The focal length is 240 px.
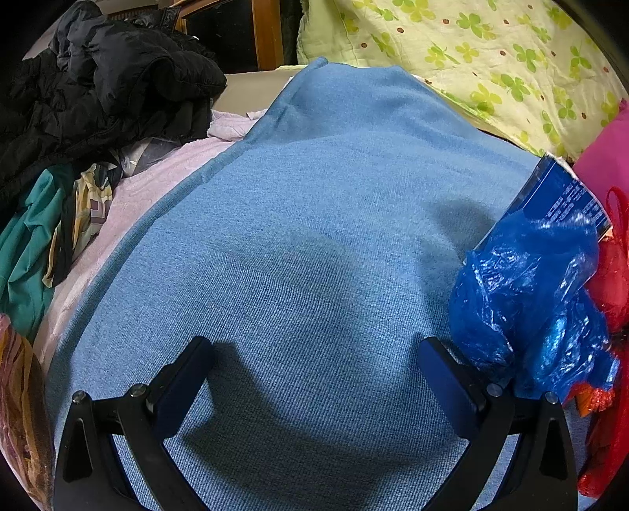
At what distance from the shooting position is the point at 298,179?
0.204m

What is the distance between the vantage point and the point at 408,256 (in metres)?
0.143

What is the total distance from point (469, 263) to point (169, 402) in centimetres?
12.9

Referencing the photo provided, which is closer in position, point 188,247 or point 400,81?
point 188,247

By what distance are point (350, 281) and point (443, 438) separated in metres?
0.097

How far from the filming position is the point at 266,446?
0.266 ft

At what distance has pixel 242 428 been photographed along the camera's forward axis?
86 millimetres

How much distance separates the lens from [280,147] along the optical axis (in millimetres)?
259

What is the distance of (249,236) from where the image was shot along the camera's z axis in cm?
15.9

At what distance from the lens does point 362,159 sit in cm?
22.7

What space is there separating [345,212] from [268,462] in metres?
0.161

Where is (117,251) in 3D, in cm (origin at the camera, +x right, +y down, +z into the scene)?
(-16.2, -1.6, 15.1)

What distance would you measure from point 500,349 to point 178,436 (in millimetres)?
147

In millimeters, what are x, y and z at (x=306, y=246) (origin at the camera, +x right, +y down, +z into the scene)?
(-4, -15, 151)

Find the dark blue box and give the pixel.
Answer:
(566, 197)

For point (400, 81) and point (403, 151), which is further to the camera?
point (400, 81)

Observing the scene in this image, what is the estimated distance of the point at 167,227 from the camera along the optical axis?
6.83 inches

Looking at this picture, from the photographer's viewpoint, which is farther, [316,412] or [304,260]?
[304,260]
